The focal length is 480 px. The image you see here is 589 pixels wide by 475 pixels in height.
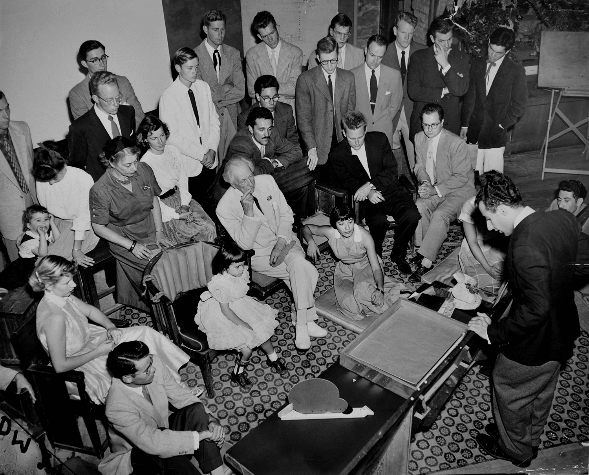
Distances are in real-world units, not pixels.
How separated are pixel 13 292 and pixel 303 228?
2.23 metres

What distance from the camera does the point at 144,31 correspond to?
5684 mm

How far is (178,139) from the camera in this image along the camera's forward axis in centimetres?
476

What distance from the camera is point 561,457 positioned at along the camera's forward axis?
9.66 feet

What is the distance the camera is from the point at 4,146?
412cm

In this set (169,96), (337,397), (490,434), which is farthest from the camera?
(169,96)

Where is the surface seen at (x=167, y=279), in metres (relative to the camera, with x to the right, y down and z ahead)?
(-0.92, 0.30, 3.50)

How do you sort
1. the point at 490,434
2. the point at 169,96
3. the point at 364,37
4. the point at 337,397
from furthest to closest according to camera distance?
the point at 364,37 > the point at 169,96 > the point at 490,434 > the point at 337,397

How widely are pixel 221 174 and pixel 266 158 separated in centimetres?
51

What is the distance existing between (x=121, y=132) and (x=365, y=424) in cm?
337

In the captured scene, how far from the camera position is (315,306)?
414cm

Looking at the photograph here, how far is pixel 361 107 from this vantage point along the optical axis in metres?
5.42

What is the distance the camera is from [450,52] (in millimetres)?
5406

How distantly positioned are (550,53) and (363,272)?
3701mm

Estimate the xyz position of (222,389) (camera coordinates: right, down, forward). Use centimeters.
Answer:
(-52, 111, 352)

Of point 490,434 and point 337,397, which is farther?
point 490,434

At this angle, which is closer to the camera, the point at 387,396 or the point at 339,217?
the point at 387,396

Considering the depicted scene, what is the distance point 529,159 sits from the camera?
6594 millimetres

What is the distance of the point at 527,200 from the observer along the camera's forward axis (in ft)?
19.1

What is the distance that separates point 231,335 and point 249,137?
207 cm

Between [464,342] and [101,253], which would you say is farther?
[101,253]

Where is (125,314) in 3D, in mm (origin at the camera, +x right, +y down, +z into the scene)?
(-1511, 690, 4316)

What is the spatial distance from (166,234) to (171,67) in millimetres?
2923
